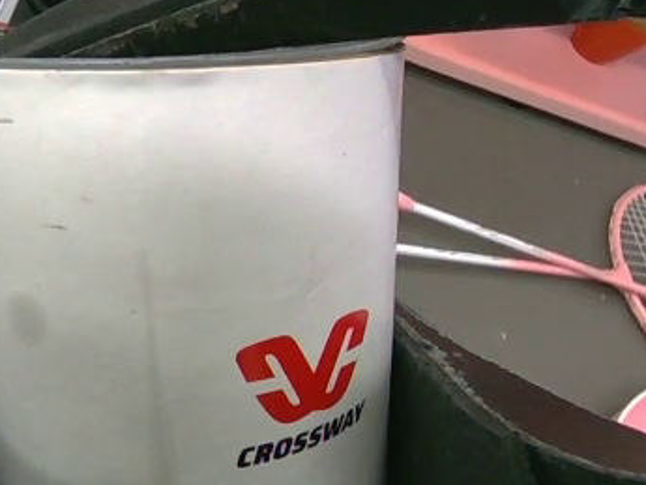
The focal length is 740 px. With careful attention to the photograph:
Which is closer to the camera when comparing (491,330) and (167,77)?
(167,77)

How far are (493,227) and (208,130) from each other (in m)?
0.501

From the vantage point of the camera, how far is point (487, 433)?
3.17 inches

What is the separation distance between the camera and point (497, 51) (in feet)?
2.050

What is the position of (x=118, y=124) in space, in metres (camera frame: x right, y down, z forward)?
(-0.020, -0.012, 0.071)

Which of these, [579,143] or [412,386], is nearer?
[412,386]

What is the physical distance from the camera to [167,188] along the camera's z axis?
0.240 feet

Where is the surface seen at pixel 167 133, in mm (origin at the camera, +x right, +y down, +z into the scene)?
(-15, -11, 71)

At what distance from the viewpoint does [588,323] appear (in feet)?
1.801

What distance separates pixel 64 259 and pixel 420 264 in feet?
1.445

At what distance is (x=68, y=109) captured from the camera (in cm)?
7.1

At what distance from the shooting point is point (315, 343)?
0.087m

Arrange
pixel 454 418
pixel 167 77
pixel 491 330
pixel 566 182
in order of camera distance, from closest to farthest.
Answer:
pixel 167 77
pixel 454 418
pixel 491 330
pixel 566 182

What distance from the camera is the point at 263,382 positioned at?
84 millimetres

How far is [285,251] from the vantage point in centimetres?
8.1

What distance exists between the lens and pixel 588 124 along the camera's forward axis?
65.2 cm

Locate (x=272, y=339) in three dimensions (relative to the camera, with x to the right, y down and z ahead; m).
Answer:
(-0.006, 0.011, 0.083)

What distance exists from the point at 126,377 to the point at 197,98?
0.032 meters

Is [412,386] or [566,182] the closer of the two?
[412,386]

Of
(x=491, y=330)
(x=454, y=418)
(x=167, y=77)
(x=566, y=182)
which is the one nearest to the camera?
(x=167, y=77)

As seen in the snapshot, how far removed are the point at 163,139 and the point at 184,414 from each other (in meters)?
0.031

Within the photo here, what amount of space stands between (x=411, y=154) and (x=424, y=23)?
1.574 ft

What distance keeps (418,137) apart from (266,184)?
1.653ft
